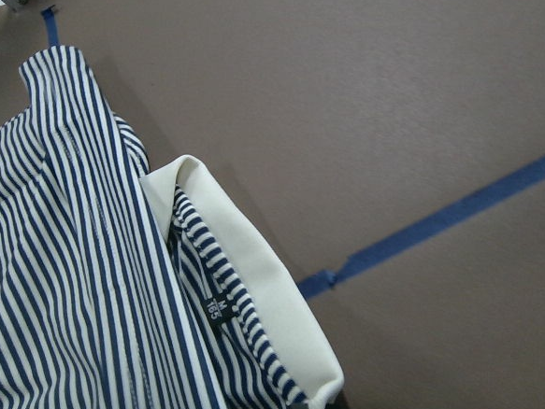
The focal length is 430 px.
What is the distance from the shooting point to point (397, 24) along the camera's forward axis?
25.3cm

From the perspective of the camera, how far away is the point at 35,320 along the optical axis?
23.4 centimetres

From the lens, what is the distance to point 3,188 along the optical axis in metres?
0.276

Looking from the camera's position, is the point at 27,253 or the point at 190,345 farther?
the point at 27,253

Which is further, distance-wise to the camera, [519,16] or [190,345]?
[519,16]

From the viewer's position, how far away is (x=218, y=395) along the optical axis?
170 mm

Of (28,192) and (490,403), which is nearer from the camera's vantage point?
(490,403)

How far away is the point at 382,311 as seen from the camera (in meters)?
0.191

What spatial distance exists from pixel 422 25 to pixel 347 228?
13.0cm

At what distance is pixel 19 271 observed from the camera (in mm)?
243

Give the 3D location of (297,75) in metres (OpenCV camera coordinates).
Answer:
(0.016, -0.080, 0.265)

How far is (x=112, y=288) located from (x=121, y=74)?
0.186 m

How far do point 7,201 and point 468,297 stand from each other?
26.8cm

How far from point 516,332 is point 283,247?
0.108 metres

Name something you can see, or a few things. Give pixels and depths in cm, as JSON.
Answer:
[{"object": "collar", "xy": [259, 282], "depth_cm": 19.0}]

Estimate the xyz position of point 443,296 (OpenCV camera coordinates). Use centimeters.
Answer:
(7.3, 3.9, 18.4)

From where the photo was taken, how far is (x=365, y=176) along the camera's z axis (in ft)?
0.726

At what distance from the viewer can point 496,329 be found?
0.173 meters
